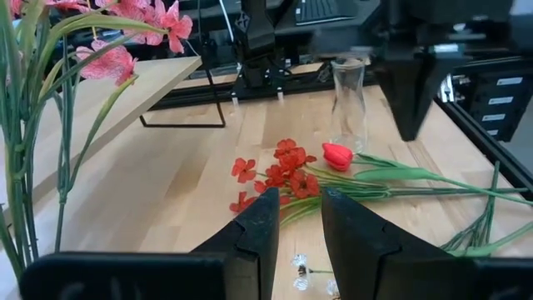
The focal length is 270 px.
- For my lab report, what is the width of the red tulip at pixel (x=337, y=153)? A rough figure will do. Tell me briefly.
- Just about 4 centimeters.
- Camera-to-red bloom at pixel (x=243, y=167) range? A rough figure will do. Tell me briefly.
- It's about 39 centimeters away.
